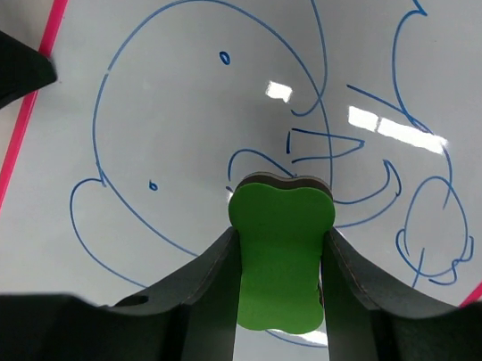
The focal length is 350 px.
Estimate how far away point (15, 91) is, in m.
0.16
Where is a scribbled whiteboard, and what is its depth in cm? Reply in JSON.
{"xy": [176, 127], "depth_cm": 18.6}
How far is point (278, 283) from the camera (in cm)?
13.9
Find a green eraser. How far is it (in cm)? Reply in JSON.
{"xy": [279, 251], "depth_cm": 13.5}
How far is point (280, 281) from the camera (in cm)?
13.8
